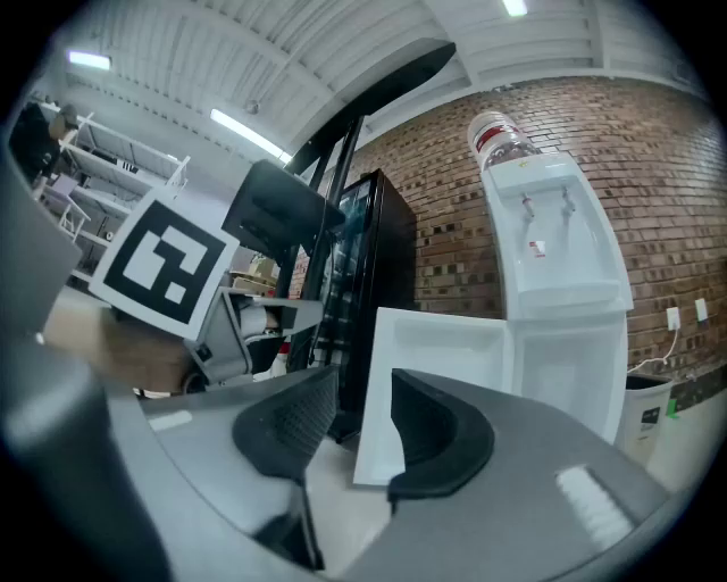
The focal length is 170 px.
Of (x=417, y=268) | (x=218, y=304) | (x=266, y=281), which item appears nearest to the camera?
(x=218, y=304)

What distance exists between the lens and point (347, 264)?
0.59 metres

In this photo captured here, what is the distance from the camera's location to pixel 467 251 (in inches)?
28.64

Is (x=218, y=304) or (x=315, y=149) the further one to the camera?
(x=315, y=149)

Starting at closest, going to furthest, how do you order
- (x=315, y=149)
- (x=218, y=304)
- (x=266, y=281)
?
(x=218, y=304) → (x=315, y=149) → (x=266, y=281)

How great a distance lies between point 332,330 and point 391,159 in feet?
4.81

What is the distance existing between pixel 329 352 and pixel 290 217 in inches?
16.08

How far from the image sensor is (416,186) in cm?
102.2

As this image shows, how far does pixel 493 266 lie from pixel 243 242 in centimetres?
100.9

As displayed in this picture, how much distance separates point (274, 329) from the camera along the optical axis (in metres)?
0.13

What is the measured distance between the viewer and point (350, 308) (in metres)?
0.52

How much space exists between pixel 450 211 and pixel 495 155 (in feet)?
1.37

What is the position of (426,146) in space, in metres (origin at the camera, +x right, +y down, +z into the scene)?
(0.483, -1.081, 1.058)

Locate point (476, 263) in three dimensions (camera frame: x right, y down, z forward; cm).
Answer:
(50.8, -10.8, 68.9)

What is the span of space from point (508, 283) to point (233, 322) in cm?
43.8

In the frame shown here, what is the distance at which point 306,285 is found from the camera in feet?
1.47

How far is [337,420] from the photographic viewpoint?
0.39m

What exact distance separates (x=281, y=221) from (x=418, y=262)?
2.278ft

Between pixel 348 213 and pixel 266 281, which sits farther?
pixel 266 281

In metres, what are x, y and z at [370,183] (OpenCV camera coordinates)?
(0.031, -0.436, 0.661)

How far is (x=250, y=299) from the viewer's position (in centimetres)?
10.2

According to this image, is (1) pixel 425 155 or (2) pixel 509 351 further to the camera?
(1) pixel 425 155

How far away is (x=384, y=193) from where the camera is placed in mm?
669
